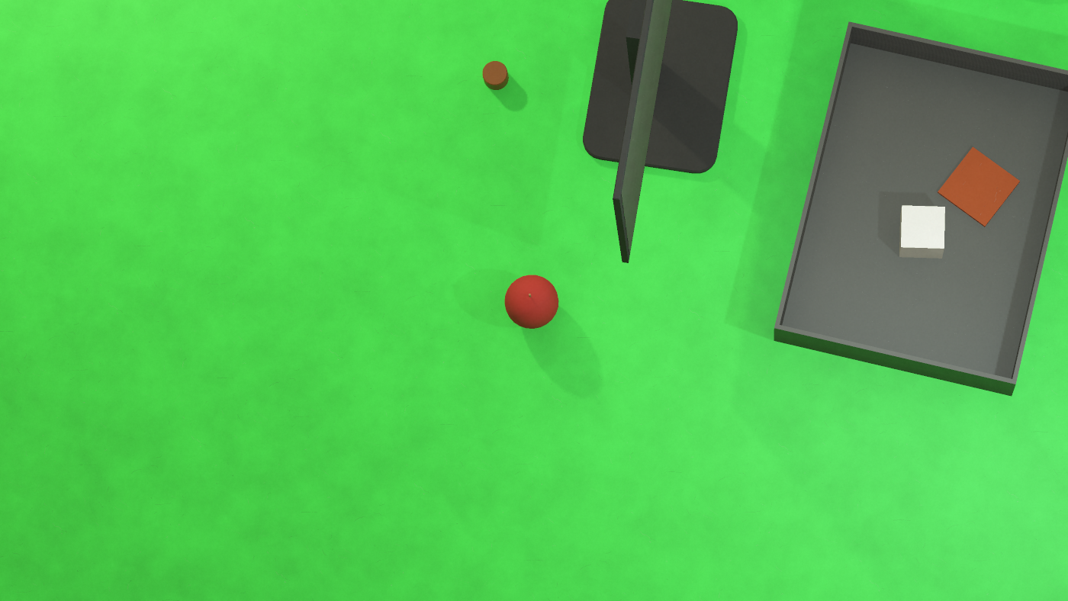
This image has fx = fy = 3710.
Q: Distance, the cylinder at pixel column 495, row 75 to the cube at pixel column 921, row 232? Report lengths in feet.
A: My estimate is 1.9 ft.
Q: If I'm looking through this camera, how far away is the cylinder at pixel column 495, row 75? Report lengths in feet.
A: 15.3 ft or so.
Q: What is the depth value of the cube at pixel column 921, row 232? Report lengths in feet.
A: About 14.9 ft from the camera.
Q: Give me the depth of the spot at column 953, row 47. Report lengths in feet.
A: Estimated at 15.0 ft.
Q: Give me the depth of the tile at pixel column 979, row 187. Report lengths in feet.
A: That's 15.1 ft.
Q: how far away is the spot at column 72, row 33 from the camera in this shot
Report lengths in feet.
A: Roughly 15.5 ft.
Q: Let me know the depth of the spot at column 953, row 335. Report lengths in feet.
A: Close to 15.0 ft.
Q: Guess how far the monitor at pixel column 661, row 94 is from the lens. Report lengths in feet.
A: Approximately 15.3 ft.
